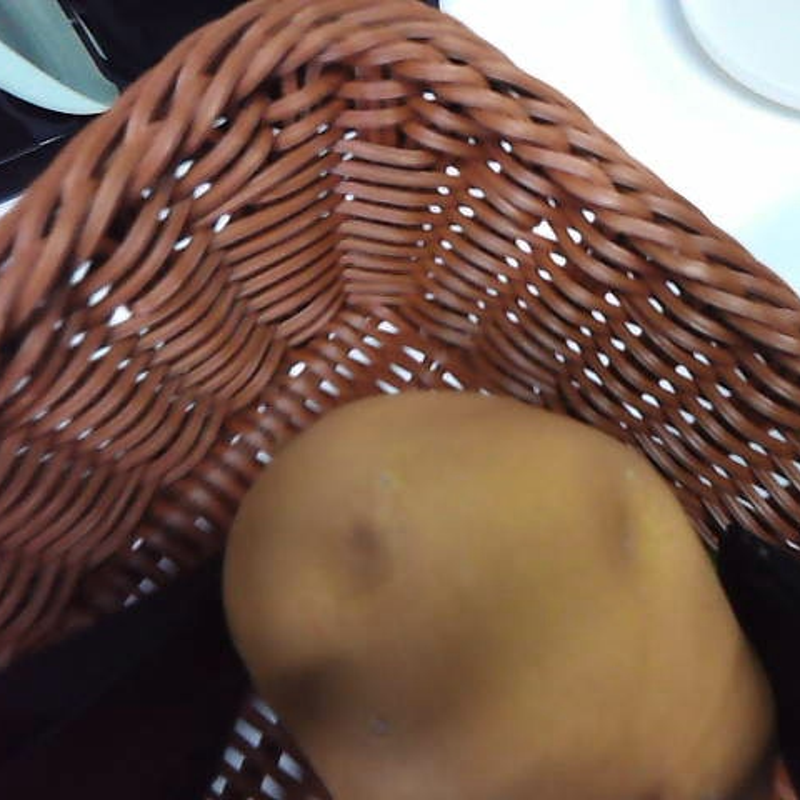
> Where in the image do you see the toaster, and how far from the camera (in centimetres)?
Not visible
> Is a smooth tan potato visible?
Yes
